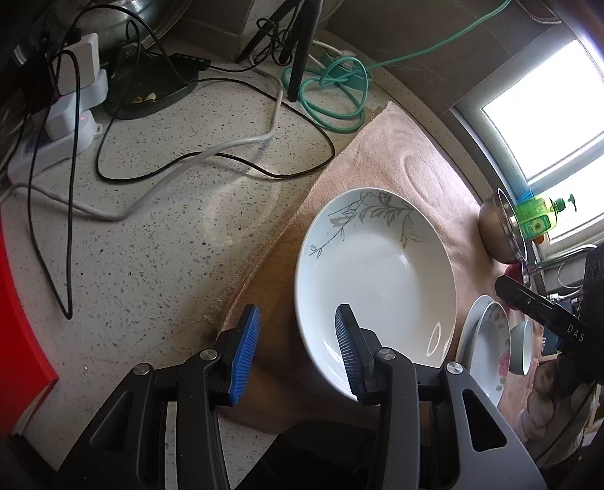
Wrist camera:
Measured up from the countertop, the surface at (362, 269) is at 32 mm.
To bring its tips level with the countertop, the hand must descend 59 mm.
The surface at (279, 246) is 35 mm above the countertop.
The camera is 184 mm above the countertop.
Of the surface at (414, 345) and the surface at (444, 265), the surface at (414, 345) is lower.
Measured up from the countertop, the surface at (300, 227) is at 34 mm.
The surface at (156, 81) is 16 mm above the countertop.
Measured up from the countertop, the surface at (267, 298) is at 32 mm.
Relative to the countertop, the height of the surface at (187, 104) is 0 mm.
